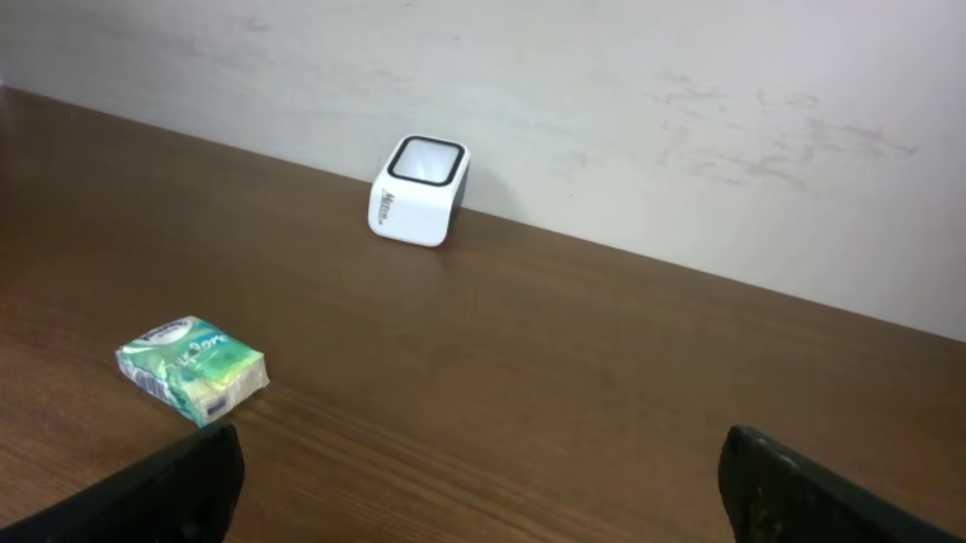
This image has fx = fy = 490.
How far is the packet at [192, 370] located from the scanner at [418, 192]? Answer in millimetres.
292 mm.
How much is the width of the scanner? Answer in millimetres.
95 mm.
